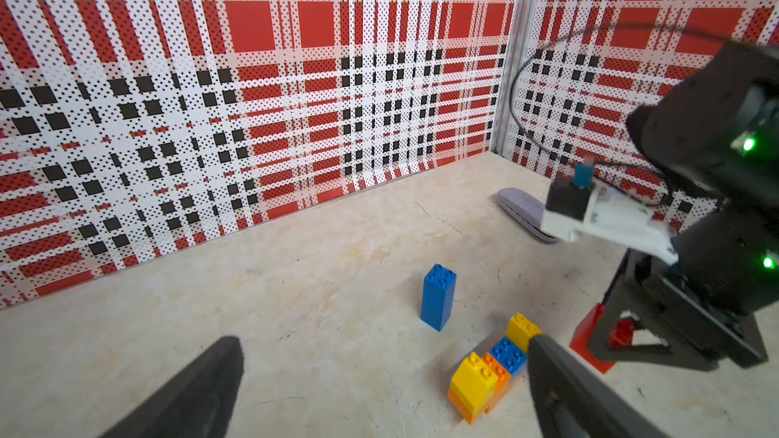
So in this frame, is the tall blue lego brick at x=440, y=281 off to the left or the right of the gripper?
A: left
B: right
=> B
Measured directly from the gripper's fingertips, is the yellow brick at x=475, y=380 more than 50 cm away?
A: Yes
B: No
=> B
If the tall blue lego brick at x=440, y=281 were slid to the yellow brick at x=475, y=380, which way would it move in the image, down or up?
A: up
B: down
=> B
